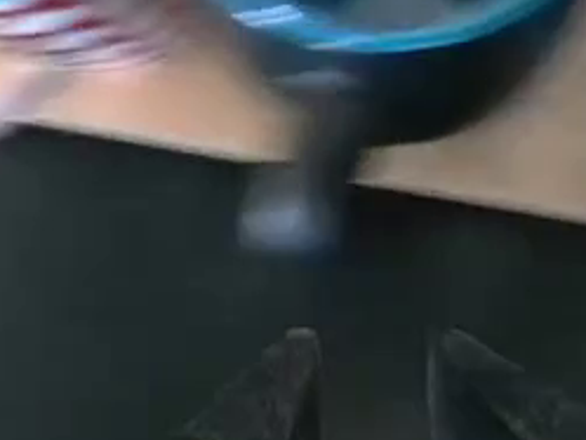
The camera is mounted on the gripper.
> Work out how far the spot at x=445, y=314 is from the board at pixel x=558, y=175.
The spot at x=445, y=314 and the board at pixel x=558, y=175 sit about 6 cm from each other.
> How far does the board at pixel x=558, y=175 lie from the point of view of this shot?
The distance from the camera to the board at pixel x=558, y=175 comes out to 24 cm.
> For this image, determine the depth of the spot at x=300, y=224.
The camera is separated from the spot at x=300, y=224 by 25 cm.
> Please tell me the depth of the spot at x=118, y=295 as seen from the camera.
The spot at x=118, y=295 is at a depth of 26 cm.
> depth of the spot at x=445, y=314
From where the picture was taken, the spot at x=445, y=314 is about 25 cm away.
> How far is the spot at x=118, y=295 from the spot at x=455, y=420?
The spot at x=455, y=420 lies at a distance from the spot at x=118, y=295 of about 18 cm.
